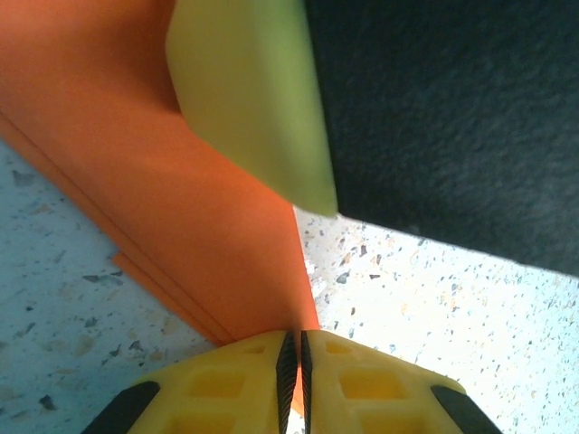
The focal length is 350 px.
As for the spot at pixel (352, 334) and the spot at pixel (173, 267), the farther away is the spot at pixel (352, 334).
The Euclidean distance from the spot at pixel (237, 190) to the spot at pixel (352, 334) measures 5.7cm.
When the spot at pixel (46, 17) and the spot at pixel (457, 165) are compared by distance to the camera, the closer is the spot at pixel (457, 165).
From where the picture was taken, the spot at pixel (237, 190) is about 7.9cm away.
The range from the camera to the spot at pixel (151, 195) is 7.0cm.
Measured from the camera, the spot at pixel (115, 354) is 7.2cm away.
